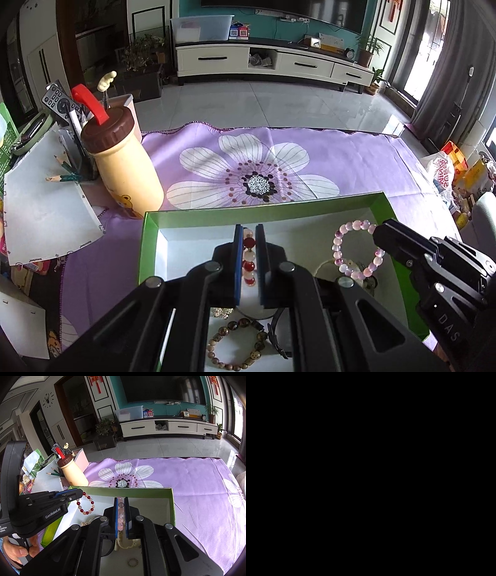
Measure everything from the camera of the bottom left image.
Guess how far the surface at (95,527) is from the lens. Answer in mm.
approx. 64 mm

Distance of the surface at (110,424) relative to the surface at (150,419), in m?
approx. 0.758 m

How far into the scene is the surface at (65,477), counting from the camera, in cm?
approx. 30.2 cm

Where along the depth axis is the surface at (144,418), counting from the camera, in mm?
approx. 1371 mm

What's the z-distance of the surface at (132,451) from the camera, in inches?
approx. 55.6 in

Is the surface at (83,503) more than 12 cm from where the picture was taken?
yep

